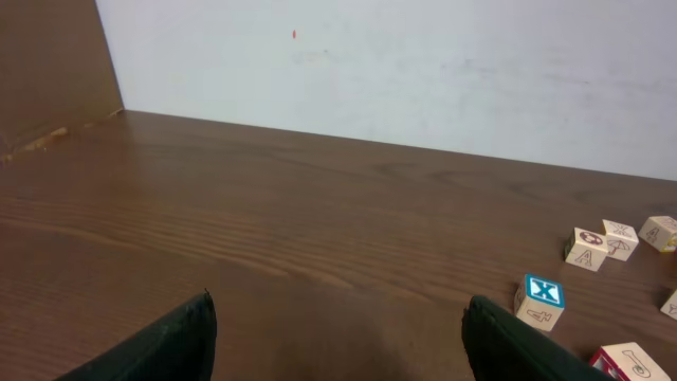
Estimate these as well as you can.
The blue block at column 543, row 291 lies to the gripper's right.
Along the tool axis, the blue block at column 543, row 291 sits beyond the tool tip by 15.2 centimeters.
